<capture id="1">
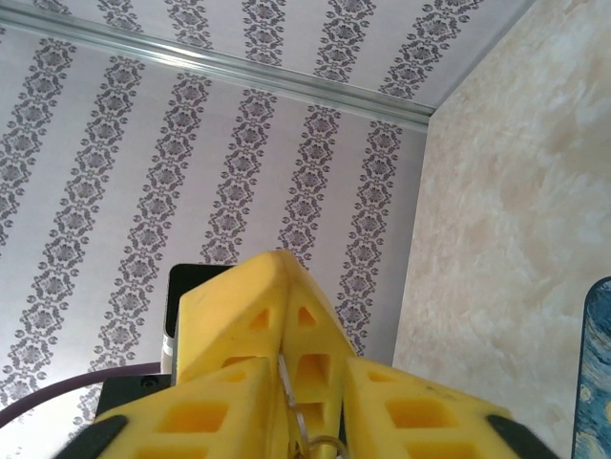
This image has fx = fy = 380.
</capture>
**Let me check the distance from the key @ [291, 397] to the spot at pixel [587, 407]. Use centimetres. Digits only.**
16.2

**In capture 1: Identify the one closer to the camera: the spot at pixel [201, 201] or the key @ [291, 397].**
key @ [291, 397]

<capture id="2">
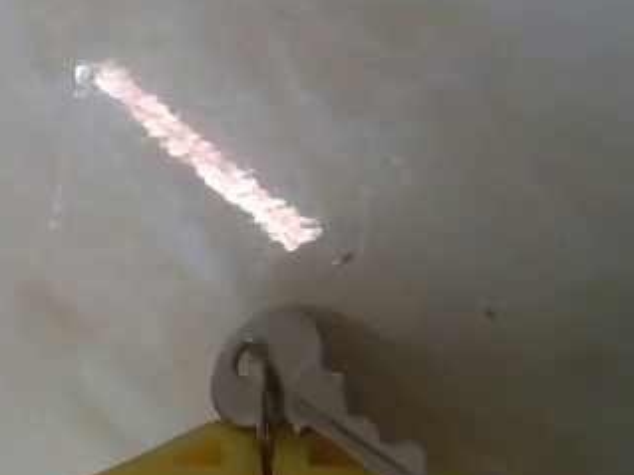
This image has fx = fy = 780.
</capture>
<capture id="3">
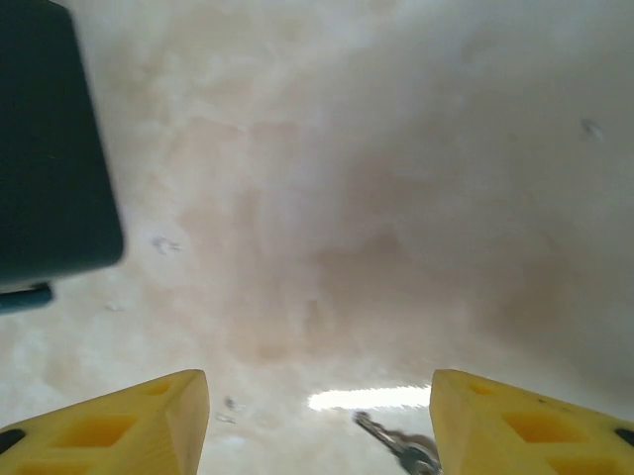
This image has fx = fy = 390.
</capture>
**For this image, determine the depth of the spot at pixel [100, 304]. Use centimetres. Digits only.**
19.4

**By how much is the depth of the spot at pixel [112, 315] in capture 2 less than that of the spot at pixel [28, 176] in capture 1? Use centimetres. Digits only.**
58.4

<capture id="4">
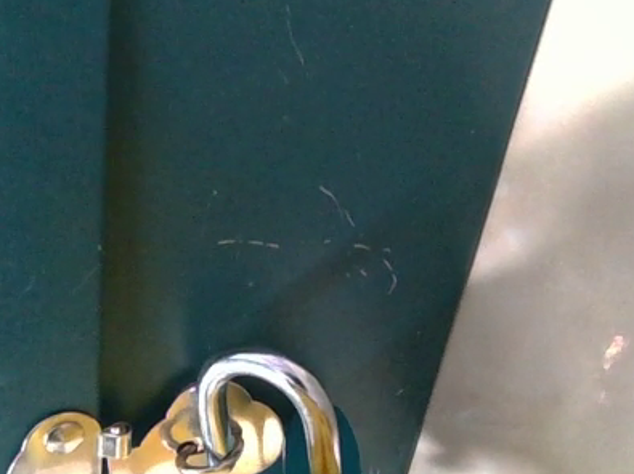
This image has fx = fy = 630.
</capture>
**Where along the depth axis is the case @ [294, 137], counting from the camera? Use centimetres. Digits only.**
8.6

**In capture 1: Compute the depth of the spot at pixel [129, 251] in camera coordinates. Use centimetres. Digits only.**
68.5

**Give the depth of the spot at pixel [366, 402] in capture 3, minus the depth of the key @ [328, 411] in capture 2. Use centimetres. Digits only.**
4.1

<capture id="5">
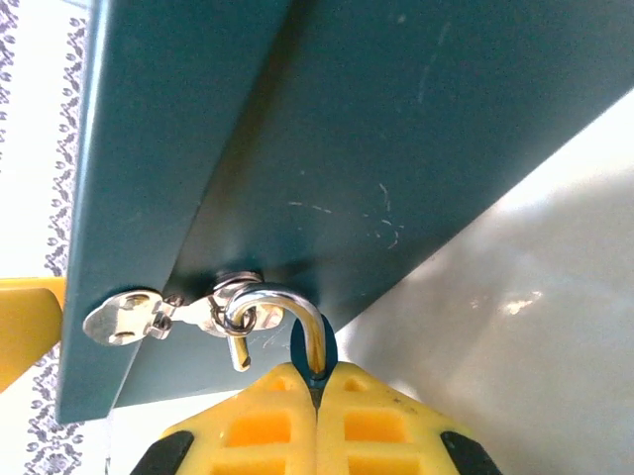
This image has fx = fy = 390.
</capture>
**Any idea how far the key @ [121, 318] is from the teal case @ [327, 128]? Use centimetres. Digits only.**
5.5

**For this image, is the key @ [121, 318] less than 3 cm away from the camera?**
no

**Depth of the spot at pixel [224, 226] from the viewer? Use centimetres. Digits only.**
6.9

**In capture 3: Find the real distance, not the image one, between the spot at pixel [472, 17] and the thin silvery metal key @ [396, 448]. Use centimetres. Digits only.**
12.9

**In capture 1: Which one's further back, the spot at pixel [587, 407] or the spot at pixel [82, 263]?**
spot at pixel [82, 263]

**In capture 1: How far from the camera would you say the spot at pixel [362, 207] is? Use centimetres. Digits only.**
74.6

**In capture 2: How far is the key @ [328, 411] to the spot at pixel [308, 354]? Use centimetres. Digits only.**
0.7

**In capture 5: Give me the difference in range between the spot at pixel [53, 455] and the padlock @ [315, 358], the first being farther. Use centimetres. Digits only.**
47.5

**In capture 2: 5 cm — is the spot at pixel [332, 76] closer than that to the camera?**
no

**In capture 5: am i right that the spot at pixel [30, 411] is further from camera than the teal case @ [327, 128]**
yes

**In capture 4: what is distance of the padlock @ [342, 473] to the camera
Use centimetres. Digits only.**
9.2

